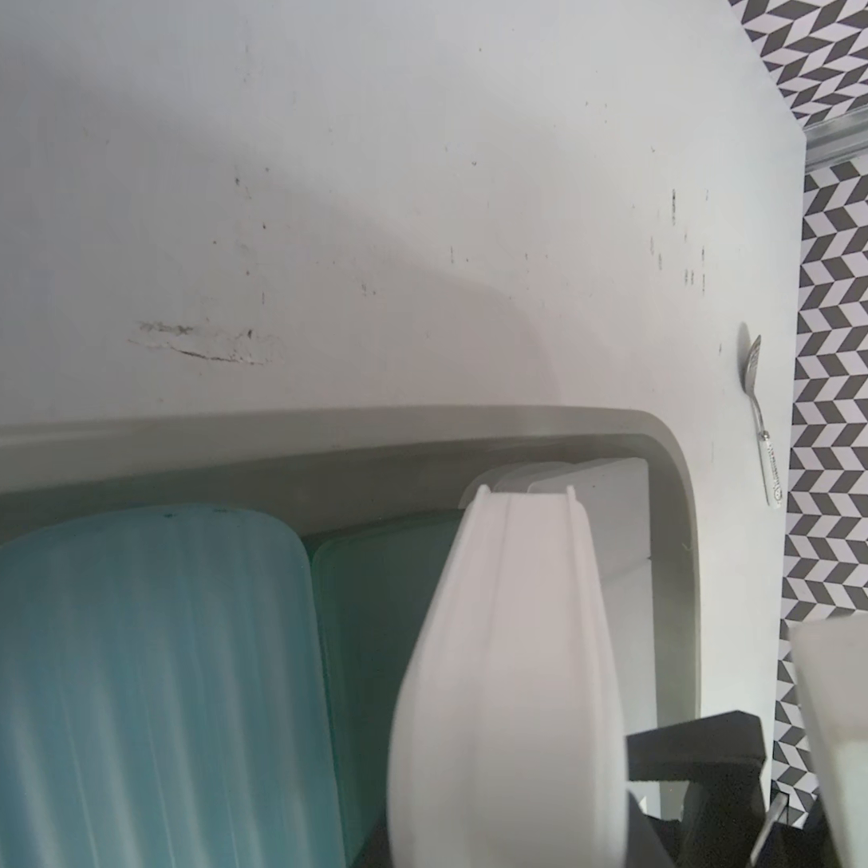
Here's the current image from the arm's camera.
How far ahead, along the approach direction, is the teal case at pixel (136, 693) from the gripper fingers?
Estimated 2.6 cm.
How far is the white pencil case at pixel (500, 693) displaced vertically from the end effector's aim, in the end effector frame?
Looks like 3.1 cm up.
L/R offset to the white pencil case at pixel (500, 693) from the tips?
0.5 cm to the right to line up with the white pencil case at pixel (500, 693).
